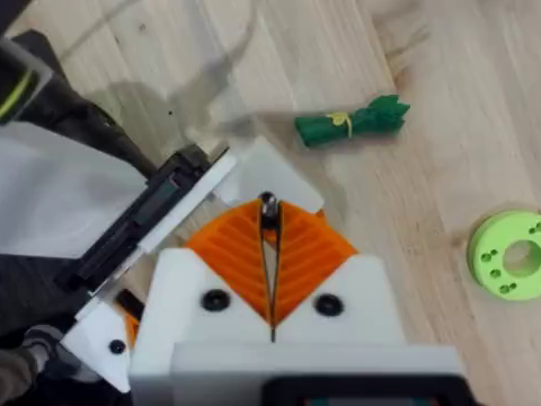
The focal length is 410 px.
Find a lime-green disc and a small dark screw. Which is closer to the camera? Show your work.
Lime-green disc: pixel (521, 281), depth: about 39.8 cm
Small dark screw: pixel (328, 303), depth: about 12.4 cm
Compare the depths: 12.4 < 39.8
Closer to the camera: small dark screw
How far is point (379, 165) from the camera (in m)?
0.404
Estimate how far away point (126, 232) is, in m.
0.216
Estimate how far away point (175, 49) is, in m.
0.390
